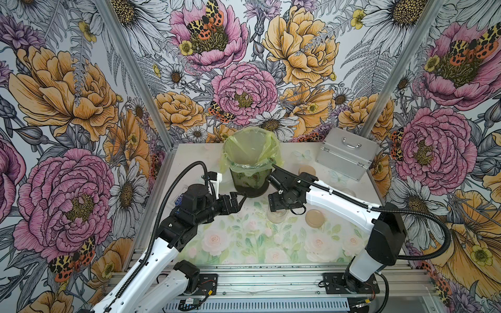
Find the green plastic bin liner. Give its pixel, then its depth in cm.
(251, 151), 94.1 cm
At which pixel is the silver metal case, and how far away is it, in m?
(350, 154), 0.984 m
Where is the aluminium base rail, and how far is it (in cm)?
(288, 288), 74.7 cm
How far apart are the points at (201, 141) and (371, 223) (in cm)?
105.8
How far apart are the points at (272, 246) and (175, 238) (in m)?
0.479
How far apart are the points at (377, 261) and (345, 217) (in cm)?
12.6
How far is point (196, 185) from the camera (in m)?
0.568
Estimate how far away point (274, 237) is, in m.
0.870
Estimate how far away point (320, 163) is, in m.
1.148
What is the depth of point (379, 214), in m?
0.460
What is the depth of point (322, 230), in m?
0.896
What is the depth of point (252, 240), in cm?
86.6
